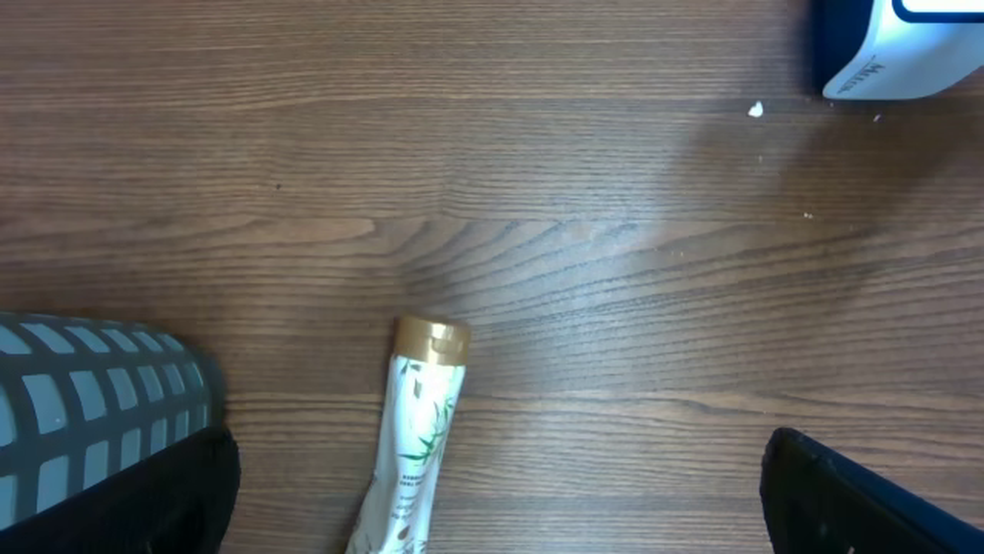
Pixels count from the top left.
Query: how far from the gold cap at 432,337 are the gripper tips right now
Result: Estimated at 8.3 in.
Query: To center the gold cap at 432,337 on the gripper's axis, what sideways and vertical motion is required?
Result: Go 1.5 in to the left and 3.6 in down.
